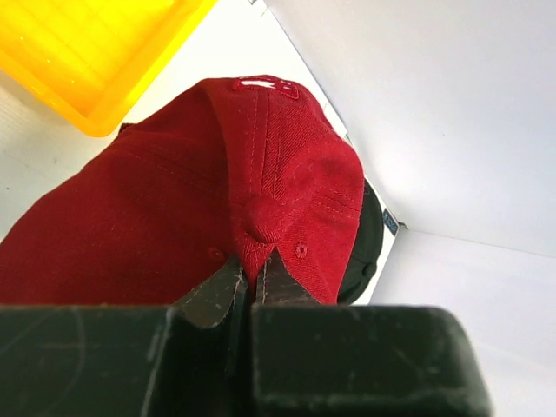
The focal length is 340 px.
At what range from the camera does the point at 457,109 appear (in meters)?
0.538

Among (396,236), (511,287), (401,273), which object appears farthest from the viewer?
(396,236)

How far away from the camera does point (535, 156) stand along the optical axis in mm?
543

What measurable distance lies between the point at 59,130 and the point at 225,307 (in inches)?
15.15

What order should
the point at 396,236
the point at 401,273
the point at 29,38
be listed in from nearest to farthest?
the point at 29,38 < the point at 401,273 < the point at 396,236

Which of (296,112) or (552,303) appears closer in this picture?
(296,112)

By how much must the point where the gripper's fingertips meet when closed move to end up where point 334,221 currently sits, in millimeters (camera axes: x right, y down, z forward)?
(36, -12, 18)

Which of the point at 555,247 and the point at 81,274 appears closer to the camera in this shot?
the point at 81,274

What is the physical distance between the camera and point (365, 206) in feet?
1.221

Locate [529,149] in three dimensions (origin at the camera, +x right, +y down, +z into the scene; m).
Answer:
(0.411, -0.099, 0.537)

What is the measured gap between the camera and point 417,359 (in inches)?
1.22

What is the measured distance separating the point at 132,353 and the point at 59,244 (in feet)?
0.451

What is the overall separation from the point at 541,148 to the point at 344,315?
65.0 cm

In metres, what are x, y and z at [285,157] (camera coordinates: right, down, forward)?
(0.005, -0.021, 0.134)

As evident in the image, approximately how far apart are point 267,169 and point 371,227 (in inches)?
10.64

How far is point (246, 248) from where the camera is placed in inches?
4.50

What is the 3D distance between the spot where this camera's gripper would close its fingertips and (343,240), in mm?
49

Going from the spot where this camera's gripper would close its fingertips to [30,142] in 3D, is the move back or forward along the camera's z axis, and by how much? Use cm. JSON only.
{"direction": "forward", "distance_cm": 20.5}

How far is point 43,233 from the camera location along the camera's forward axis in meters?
0.148

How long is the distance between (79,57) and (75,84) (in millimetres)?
30

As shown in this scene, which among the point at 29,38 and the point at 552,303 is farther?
the point at 552,303

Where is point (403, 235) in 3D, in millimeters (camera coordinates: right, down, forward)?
(391, 71, 1008)

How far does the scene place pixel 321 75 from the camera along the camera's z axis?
24.71 inches

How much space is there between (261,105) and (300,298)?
0.288ft

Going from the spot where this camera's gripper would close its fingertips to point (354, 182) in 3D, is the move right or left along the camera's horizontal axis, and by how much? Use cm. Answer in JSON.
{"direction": "right", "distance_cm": 4.8}

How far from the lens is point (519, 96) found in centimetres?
46.8

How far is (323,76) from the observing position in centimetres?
62.7
